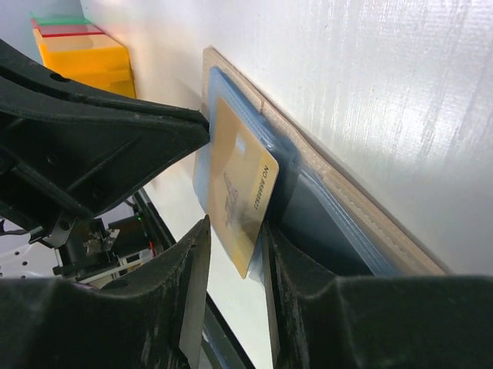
how far to the gold card from the fingertips
[cm] A rough figure will do. Tell me briefly. My estimate: 3 centimetres.
